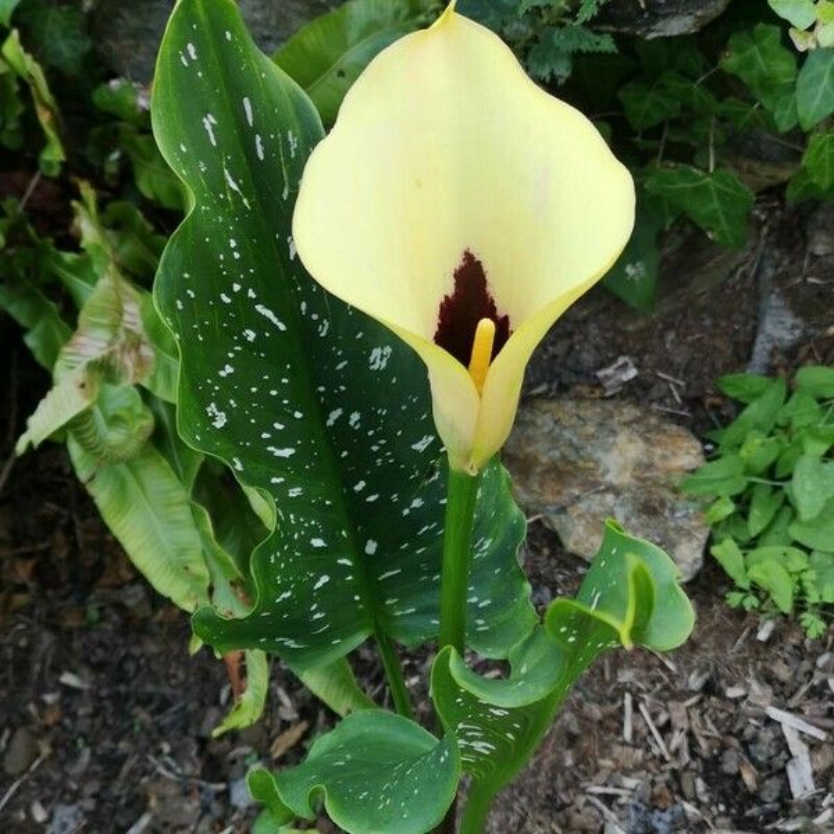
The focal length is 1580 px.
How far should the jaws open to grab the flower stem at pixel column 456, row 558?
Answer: 0.4 inches
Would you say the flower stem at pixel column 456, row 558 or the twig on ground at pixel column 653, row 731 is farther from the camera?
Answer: The twig on ground
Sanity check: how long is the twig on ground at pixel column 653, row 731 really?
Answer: 1.2 inches
